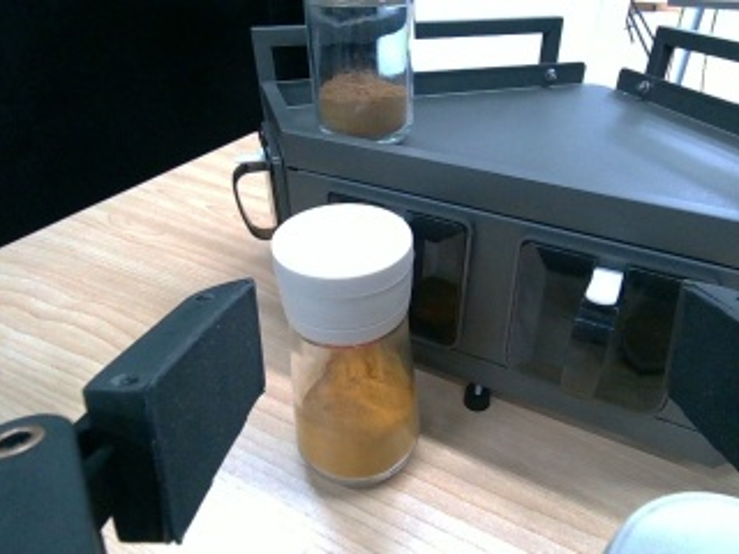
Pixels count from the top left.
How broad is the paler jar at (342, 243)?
Somewhere near 4.9 cm.
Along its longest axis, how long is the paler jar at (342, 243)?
Looks like 13.7 cm.
